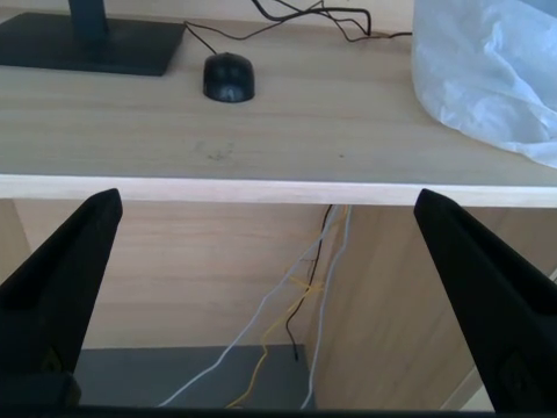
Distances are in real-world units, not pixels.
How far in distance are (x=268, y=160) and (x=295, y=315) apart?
33.40 inches

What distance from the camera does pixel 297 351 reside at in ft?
3.664

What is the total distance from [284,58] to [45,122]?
291 millimetres

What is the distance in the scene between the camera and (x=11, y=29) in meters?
0.412

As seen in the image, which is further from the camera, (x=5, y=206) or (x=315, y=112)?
(x=5, y=206)

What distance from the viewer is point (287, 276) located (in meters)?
0.964

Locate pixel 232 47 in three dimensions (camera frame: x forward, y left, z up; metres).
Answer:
(0.480, 0.060, 0.206)

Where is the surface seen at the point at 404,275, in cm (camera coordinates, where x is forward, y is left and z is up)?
(64.3, -20.5, -11.2)

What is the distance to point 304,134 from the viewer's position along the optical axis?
0.322 m

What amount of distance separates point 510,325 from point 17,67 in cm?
44.3

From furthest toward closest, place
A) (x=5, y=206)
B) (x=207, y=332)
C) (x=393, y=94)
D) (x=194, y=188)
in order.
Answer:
1. (x=207, y=332)
2. (x=5, y=206)
3. (x=393, y=94)
4. (x=194, y=188)

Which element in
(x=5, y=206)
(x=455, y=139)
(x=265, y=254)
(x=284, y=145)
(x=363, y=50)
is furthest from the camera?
(x=265, y=254)

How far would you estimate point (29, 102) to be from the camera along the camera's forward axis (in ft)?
0.994

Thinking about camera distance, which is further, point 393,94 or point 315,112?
point 393,94

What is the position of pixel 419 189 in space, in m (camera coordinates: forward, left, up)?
(0.286, -0.101, 0.013)

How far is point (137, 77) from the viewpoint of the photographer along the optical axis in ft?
1.222

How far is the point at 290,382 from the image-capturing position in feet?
3.474

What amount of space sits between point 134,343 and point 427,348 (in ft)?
2.732

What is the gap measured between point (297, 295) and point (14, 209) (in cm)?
69.7

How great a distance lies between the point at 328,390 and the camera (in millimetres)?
974

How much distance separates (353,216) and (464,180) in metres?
0.526

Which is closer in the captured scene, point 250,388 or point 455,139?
point 455,139

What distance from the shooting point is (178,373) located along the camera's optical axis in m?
1.024
